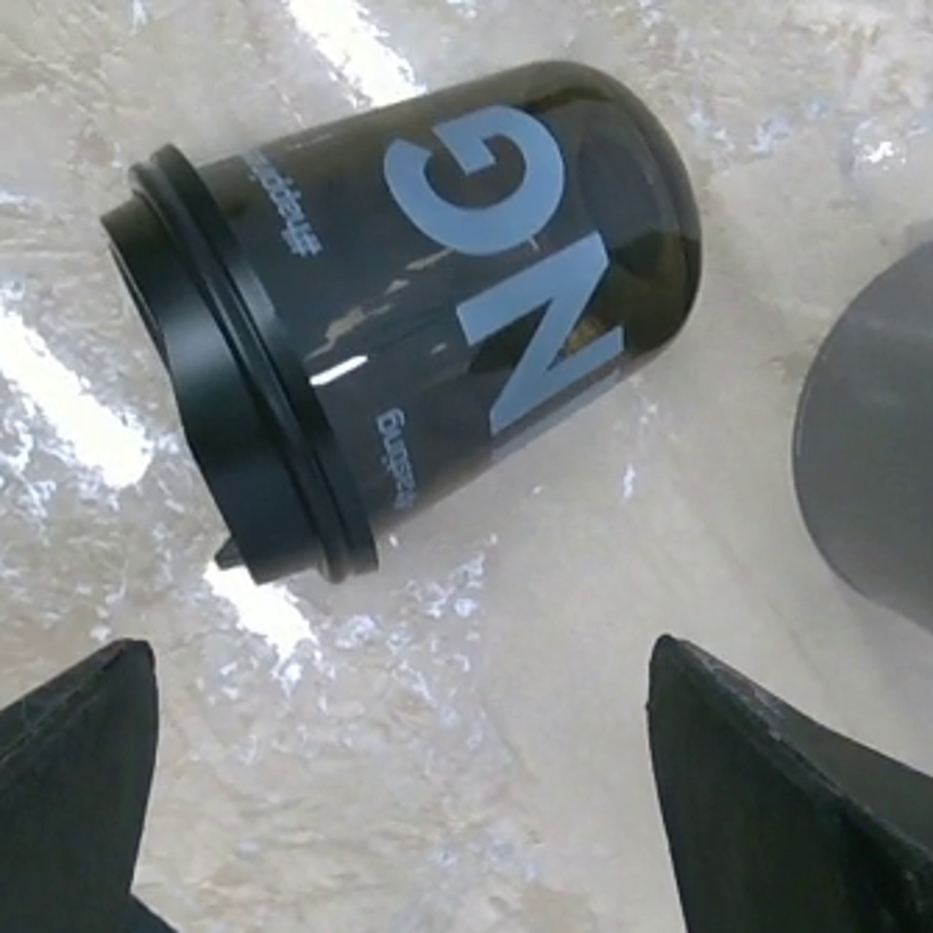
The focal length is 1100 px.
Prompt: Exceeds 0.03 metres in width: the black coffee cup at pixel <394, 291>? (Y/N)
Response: Y

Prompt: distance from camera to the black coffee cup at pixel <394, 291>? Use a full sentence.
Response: By my estimate, the black coffee cup at pixel <394, 291> is 0.187 metres from the camera.

